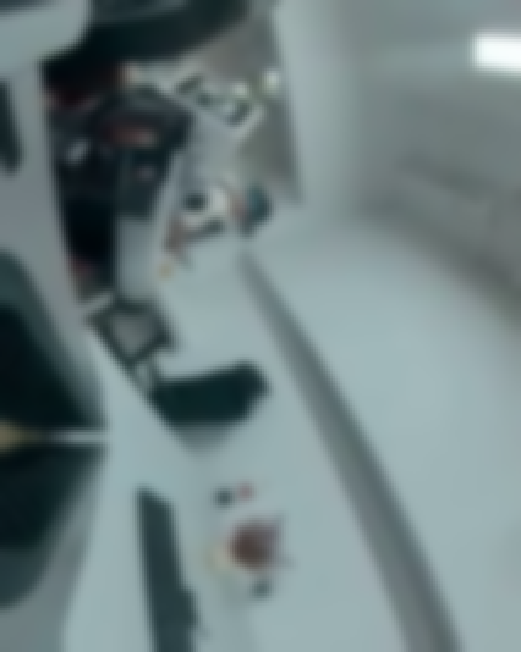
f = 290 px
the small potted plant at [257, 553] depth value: 0.7 m
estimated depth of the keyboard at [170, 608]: 0.3 m
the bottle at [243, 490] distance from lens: 1.2 m
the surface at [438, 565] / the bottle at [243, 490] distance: 0.9 m
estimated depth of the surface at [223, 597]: 0.6 m
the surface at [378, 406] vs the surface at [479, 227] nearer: the surface at [378, 406]
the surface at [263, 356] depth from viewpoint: 1.9 m
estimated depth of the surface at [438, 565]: 0.7 m
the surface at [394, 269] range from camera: 2.2 m
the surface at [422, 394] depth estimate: 1.3 m
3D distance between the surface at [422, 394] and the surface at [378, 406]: 0.2 m
